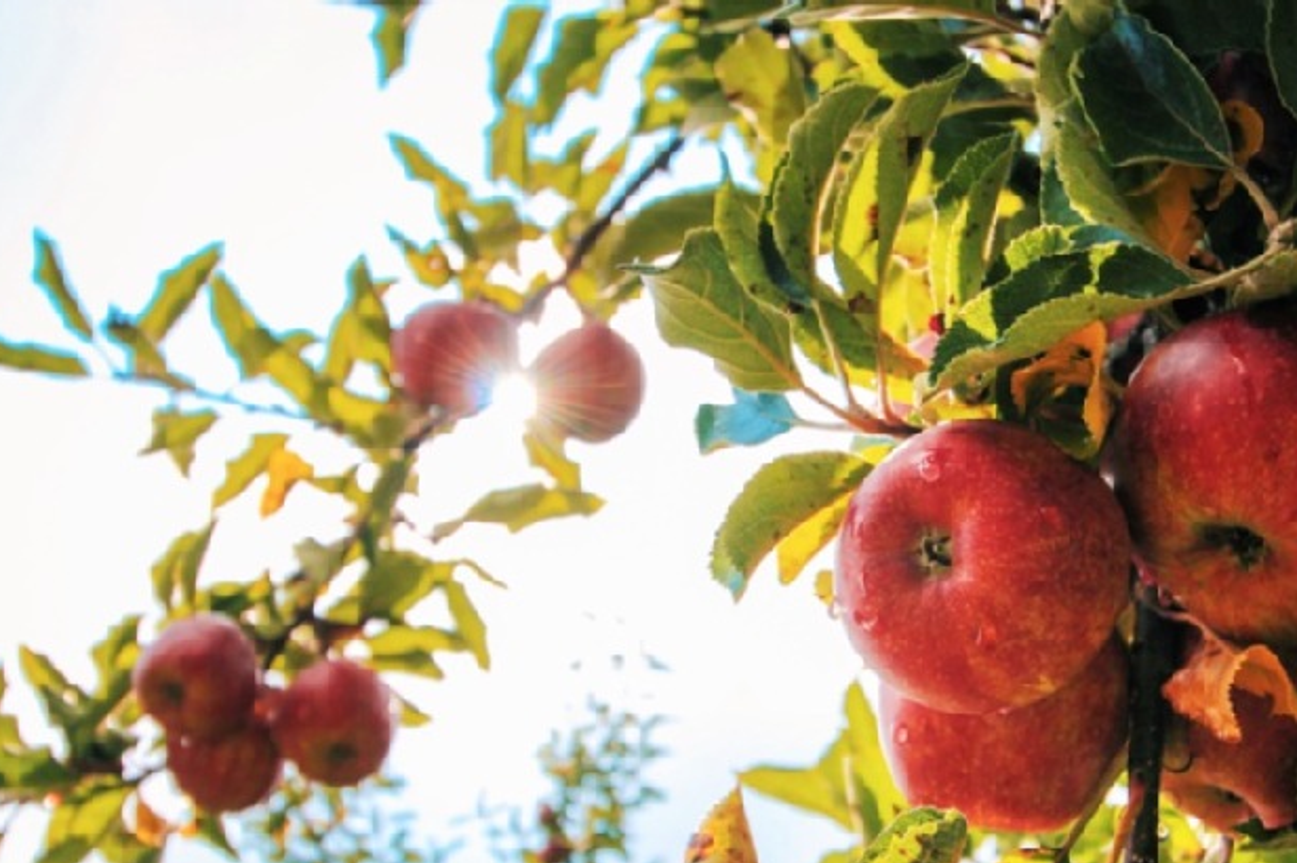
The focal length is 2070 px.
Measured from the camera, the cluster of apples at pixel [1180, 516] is 464 millimeters away.
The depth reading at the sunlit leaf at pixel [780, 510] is 507 millimeters.
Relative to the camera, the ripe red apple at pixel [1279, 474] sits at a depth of 449 millimeters.
